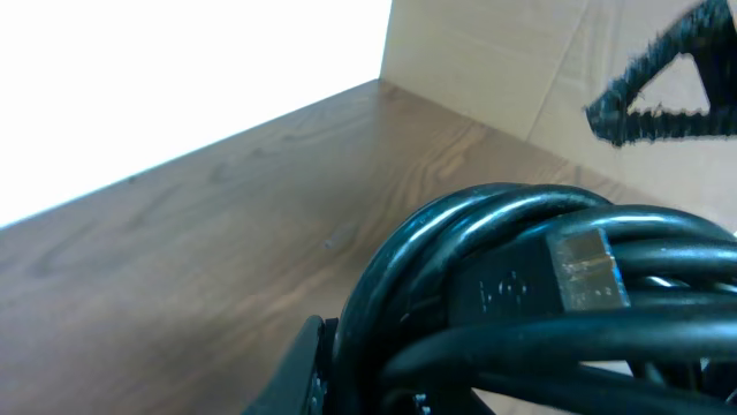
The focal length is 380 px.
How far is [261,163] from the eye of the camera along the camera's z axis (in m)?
0.64

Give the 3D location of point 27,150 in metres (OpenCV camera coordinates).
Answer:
(-0.415, -0.069, 0.447)

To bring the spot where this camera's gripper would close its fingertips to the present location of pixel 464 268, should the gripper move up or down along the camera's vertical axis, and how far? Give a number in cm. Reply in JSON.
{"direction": "up", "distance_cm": 2.0}

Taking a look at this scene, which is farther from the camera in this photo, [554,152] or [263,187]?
[554,152]

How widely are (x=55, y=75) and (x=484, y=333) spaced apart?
567 mm

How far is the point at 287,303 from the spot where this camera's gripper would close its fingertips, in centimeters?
36.7

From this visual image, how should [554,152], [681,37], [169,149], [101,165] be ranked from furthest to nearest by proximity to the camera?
[554,152] > [169,149] > [101,165] > [681,37]

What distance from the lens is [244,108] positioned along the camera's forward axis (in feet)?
2.25

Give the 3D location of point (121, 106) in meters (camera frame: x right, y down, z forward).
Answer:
(-0.344, -0.139, 0.510)

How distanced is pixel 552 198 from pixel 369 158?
0.62 metres

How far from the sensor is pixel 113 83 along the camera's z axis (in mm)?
488

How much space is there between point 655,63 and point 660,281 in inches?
5.35

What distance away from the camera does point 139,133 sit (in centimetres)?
54.7

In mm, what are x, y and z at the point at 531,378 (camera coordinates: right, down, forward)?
(28, 29, 64)

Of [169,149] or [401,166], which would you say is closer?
[169,149]

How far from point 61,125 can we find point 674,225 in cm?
60.3

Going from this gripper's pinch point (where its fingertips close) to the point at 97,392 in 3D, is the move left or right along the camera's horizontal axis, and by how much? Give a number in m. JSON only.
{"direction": "left", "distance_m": 0.251}

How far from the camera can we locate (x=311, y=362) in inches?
2.77

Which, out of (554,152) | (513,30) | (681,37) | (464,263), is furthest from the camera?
(554,152)

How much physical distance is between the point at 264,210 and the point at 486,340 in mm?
519

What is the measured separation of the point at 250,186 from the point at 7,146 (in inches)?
11.19

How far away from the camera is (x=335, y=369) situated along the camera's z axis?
7.0cm

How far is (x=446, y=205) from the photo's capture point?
0.09m

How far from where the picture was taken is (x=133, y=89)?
0.51 metres

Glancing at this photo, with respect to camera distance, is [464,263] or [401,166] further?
[401,166]

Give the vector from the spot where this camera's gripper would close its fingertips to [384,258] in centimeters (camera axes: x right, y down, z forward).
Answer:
(0.4, -2.2, -0.7)

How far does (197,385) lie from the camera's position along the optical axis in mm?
356
